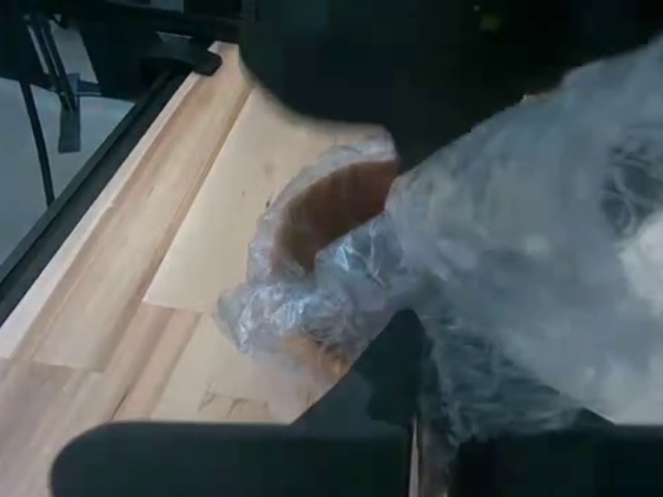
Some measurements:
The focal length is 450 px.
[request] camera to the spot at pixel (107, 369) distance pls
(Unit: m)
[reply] 0.189m
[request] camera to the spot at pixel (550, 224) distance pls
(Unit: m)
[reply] 0.126m
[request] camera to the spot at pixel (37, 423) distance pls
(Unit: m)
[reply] 0.175m
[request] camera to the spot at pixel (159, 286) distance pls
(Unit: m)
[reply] 0.215m
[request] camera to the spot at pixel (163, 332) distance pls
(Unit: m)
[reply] 0.201m
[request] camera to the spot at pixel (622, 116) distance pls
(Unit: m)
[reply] 0.129m
